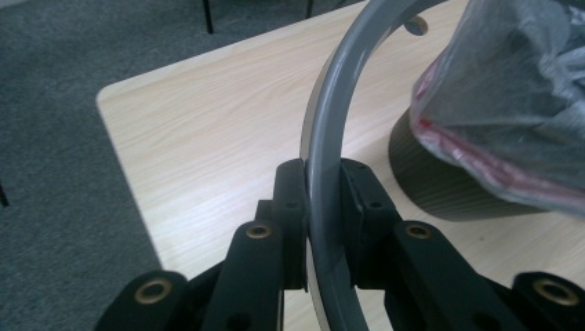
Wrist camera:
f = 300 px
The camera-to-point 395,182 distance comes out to 0.45 meters.
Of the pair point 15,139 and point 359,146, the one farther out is point 15,139.
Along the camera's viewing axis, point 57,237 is 0.95 meters out.
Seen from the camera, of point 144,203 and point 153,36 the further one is point 153,36.
